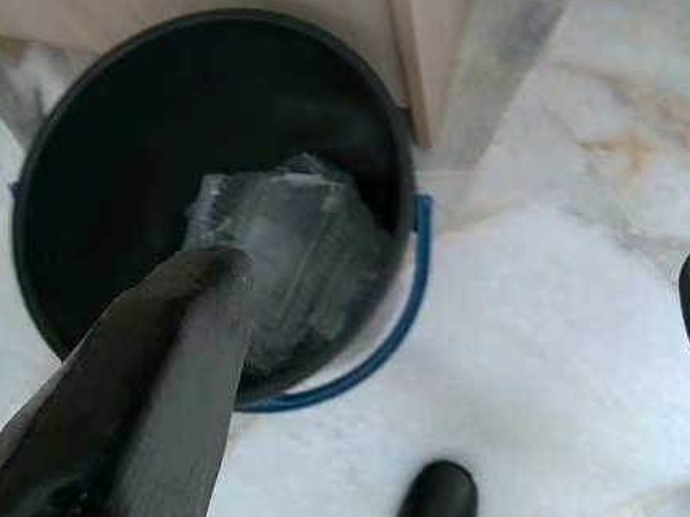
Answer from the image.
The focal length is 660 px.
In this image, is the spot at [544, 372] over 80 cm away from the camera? No
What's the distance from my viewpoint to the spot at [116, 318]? Approx. 7.4 cm
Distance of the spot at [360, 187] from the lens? Approx. 58.8 cm
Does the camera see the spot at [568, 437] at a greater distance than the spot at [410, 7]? Yes
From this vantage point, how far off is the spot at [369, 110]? Approx. 47.3 cm
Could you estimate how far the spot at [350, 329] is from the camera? Approx. 43.0 cm
